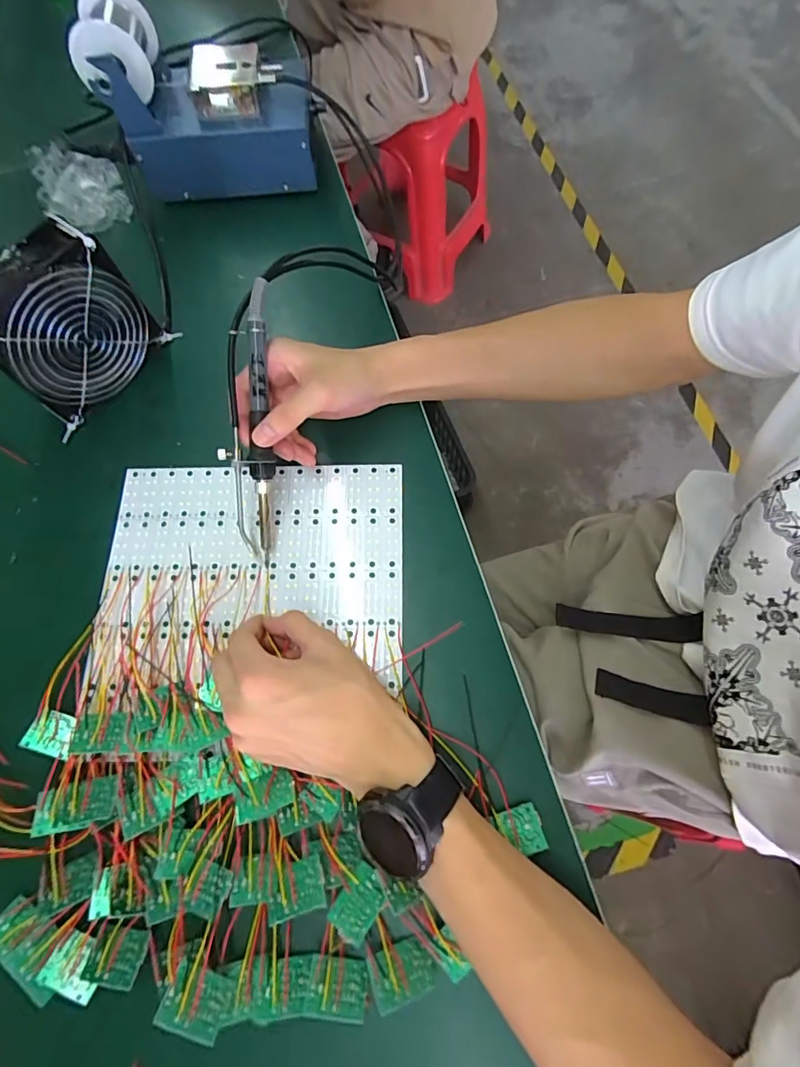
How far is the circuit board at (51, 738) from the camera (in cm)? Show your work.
Edge pixels: (20, 739), (69, 755)
Real size across the view ≈ 3.6 cm
Size in pixels = √((69 − 20)² + (755 − 739)²) = 52 px
Focal length ≈ 480 px
Distance = focal length × real size ÷ size in pixels = 480 × 3.6 ÷ 52 = 33.2 cm
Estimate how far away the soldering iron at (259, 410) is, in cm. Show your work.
Edge pixels: (253, 282), (263, 563)
Real size across the view ≈ 21.4 cm
Size in pixels = √((263 − 253)² + (563 − 282)²) = 281 px
Distance = focal length × real size ÷ size in pixels = 480 × 21.4 ÷ 281 = 36.6 cm
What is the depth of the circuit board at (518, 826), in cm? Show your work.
Edge pixels: (512, 806), (532, 856)
Real size across the view ≈ 3.4 cm
Size in pixels = √((532 − 512)² + (856 − 806)²) = 54 px
Distance = focal length × real size ÷ size in pixels = 480 × 3.4 ÷ 54 = 30.2 cm
